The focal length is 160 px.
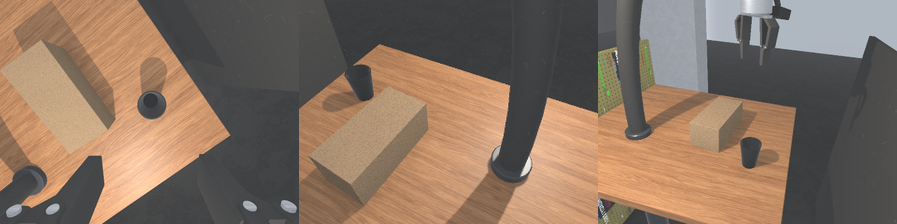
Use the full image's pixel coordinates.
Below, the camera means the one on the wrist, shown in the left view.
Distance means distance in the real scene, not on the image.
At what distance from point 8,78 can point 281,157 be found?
5.412 ft

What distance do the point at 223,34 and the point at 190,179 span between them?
1.05 meters

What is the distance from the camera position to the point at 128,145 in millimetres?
465

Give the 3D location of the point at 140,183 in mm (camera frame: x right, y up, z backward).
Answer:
(-29, -225, -493)

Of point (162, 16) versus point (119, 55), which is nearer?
point (119, 55)

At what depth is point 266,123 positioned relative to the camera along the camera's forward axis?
1152mm

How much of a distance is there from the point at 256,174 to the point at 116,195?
1225mm

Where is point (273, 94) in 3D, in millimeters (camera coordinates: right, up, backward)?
(875, 127, -1106)

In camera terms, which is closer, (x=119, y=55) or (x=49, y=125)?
(x=49, y=125)

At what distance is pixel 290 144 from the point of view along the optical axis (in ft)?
3.91

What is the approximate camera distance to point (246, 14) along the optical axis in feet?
1.41

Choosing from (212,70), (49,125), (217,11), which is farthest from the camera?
(212,70)

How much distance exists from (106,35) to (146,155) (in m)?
0.35

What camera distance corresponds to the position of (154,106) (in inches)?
17.27

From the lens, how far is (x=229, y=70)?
0.71m

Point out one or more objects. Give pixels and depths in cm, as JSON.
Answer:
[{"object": "cup", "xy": [152, 105], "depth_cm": 43.8}, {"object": "box", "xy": [59, 95], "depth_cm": 33.4}]

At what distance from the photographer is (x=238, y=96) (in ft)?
3.62

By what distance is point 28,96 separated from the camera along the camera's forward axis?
1.093 feet
